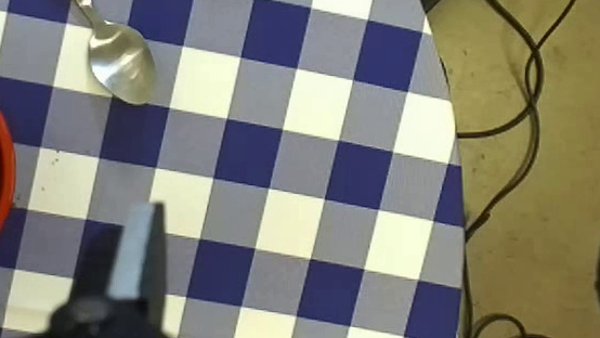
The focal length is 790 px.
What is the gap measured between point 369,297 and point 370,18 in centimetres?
20.0

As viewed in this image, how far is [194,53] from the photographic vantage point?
54.1 cm

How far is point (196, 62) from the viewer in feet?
1.78

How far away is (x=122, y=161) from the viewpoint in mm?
541

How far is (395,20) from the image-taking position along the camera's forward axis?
22.18 inches

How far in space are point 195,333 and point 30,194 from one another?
5.99 inches

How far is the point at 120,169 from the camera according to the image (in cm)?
54.2

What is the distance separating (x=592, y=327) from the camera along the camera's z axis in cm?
150.6

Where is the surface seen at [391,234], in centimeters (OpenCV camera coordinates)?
(6.5, 4.7, 58.4)

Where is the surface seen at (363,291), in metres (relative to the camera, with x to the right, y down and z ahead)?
(0.045, 0.089, 0.586)

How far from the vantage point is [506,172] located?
4.732 ft

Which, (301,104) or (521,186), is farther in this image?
(521,186)

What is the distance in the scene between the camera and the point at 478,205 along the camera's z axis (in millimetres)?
1445

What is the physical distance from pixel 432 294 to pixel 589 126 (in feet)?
3.15

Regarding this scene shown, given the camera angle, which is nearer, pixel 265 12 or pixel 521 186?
pixel 265 12

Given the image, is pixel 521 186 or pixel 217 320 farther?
pixel 521 186

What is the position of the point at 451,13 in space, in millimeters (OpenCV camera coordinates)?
(257, -268, 1387)

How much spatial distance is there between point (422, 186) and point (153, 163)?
0.19 m

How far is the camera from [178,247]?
55.7cm

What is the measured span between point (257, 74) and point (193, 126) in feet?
0.19

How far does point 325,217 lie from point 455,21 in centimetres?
90.1
